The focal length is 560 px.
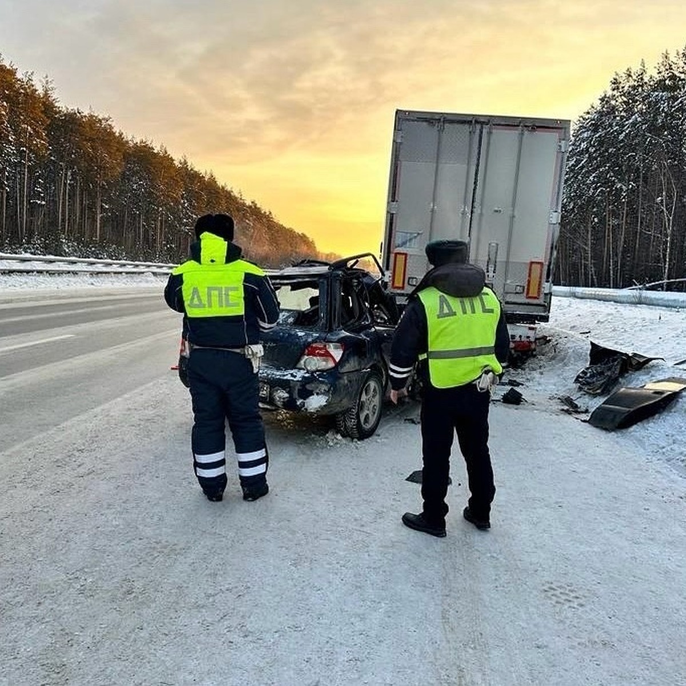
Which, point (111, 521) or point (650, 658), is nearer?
point (650, 658)

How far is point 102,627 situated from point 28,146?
50.2m

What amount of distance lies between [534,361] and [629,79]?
47.9 metres

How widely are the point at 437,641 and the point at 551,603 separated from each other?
2.32 ft

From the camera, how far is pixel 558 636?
2537mm

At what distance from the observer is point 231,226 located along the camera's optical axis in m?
3.71

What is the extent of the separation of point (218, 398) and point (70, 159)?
58.2 metres

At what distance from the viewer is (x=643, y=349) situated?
9031 millimetres

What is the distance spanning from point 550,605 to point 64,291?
67.5ft

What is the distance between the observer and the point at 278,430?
5.44 metres

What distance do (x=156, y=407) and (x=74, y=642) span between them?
373cm

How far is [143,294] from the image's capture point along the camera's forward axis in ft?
74.7

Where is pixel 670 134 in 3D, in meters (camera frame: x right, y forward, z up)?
(23.82, 41.09, 15.21)

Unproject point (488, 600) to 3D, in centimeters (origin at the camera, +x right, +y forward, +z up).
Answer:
(72, 279, -127)

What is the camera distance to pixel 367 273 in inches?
240

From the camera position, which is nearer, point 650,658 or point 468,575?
point 650,658

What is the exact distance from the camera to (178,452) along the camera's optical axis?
4.62 meters

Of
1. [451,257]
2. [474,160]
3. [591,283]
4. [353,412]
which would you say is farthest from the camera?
[591,283]

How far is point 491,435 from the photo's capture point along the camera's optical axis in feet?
18.4

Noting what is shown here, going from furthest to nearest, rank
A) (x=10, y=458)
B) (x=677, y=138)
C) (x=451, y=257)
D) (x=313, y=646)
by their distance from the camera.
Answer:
(x=677, y=138) → (x=10, y=458) → (x=451, y=257) → (x=313, y=646)

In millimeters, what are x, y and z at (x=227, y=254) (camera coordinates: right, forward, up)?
(-758, 3717, 582)

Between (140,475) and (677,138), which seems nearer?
(140,475)

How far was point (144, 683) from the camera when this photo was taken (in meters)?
2.11
